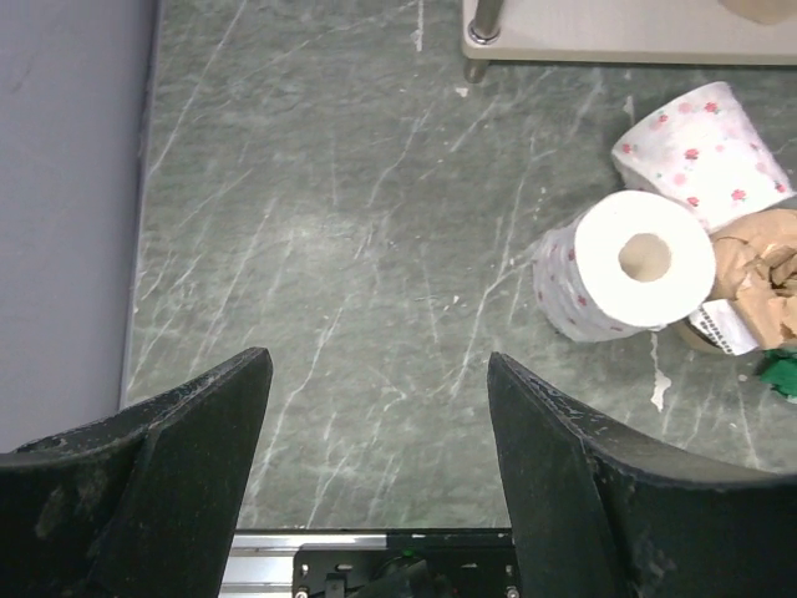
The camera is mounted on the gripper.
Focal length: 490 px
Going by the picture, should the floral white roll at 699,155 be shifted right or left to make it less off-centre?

left

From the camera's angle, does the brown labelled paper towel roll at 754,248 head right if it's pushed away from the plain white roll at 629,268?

yes

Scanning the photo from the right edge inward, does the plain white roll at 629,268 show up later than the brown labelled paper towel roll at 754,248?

yes

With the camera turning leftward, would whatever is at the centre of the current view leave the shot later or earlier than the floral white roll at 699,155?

later

